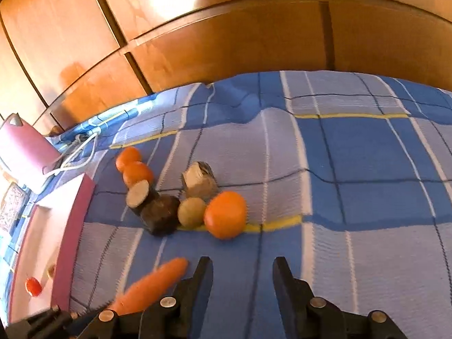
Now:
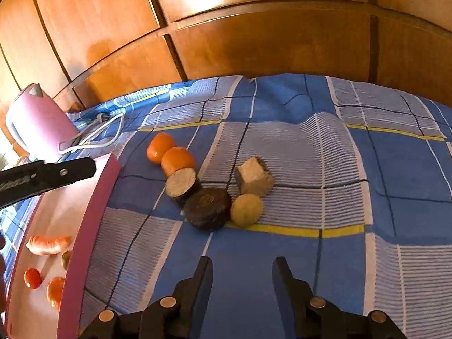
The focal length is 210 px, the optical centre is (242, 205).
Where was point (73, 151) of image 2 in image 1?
[56, 174]
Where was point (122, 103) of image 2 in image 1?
[96, 123]
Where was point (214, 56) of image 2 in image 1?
[173, 67]
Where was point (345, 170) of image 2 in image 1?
[287, 162]
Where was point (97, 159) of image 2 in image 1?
[73, 180]
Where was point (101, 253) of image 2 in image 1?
[81, 264]
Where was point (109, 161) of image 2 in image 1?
[83, 181]
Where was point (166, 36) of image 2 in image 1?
[126, 54]
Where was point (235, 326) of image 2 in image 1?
hidden
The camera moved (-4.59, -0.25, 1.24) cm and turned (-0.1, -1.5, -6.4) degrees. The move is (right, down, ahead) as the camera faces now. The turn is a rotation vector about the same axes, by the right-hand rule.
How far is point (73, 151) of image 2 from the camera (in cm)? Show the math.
In image 1: (56, 174)
Lens distortion: too large to triangulate
Depth ≈ 39.9 cm
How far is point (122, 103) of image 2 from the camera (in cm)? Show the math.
In image 1: (96, 123)
Lens distortion: too large to triangulate
Depth ≈ 44.0 cm
